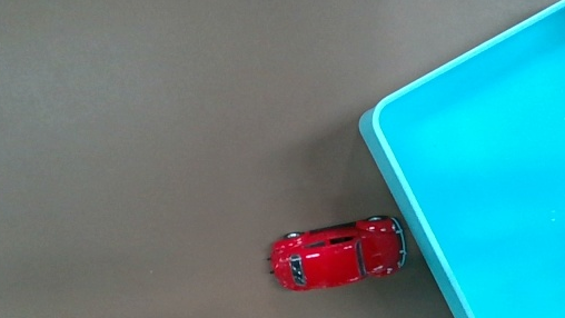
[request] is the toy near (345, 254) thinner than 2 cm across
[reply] nope
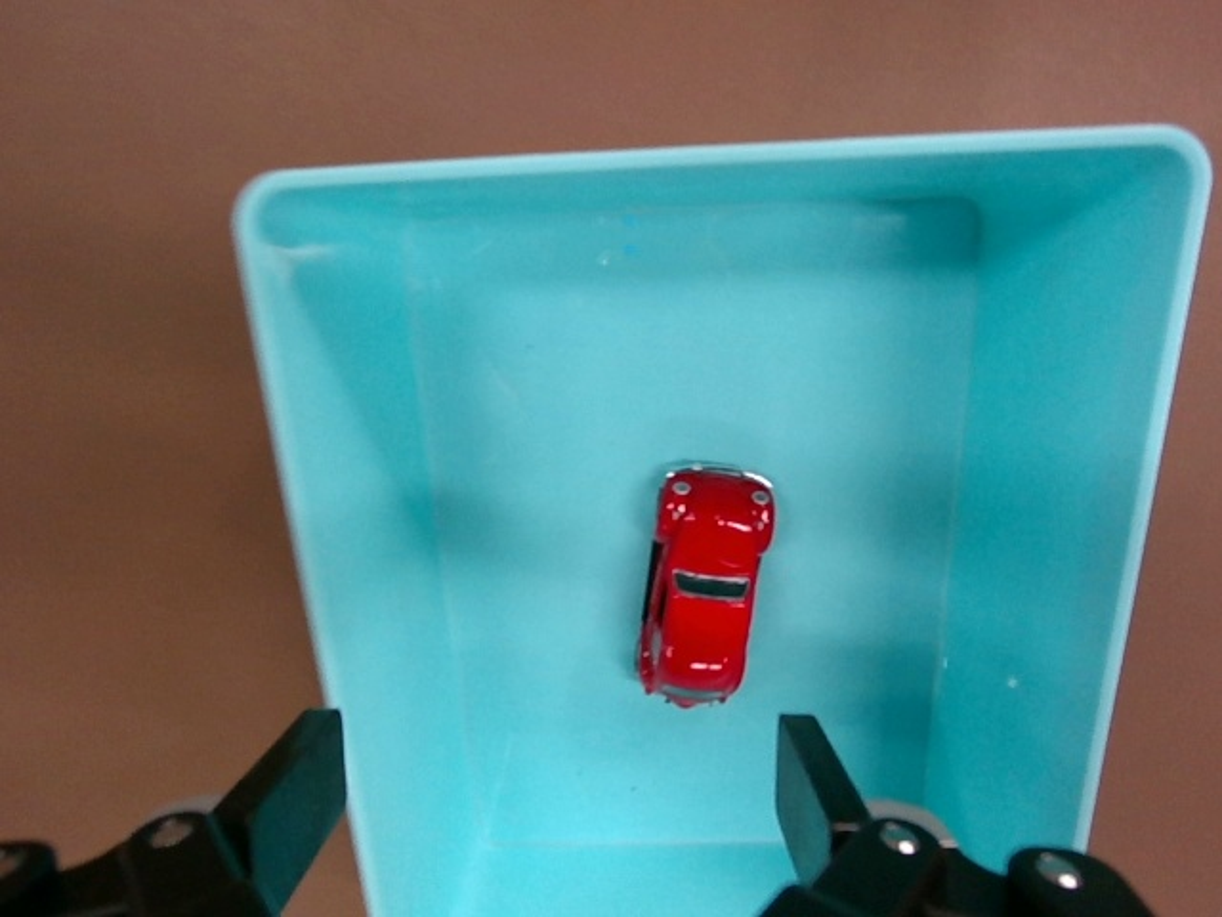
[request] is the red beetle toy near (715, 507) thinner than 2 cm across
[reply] nope
